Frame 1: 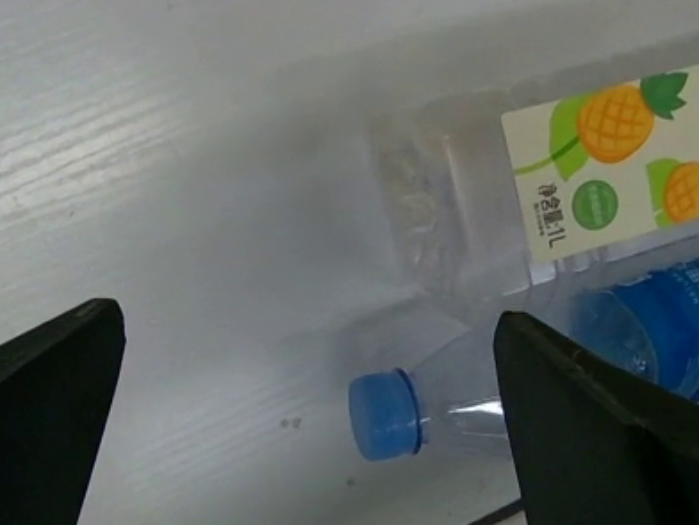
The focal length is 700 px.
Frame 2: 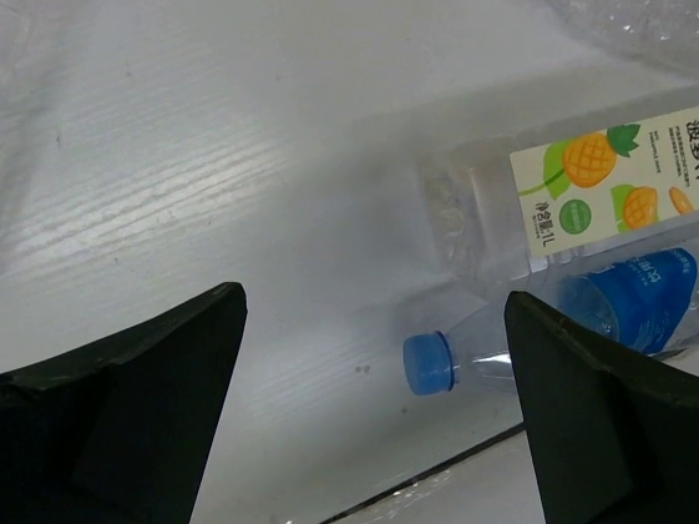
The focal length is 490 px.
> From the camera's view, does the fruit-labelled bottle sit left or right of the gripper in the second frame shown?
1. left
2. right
2
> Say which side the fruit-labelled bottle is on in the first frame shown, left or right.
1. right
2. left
1
